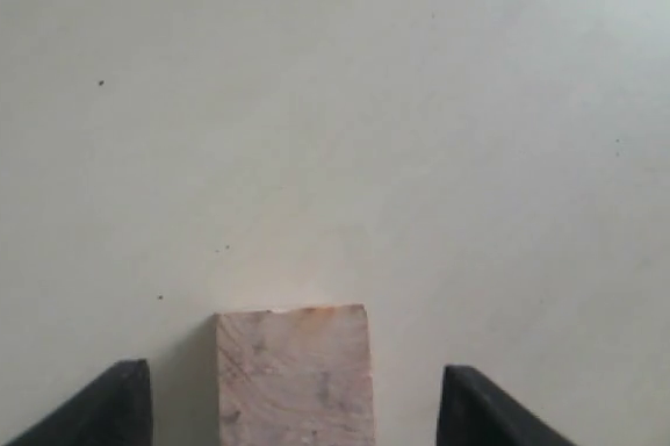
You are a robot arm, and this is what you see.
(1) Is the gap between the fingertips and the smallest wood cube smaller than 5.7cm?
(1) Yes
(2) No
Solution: 1
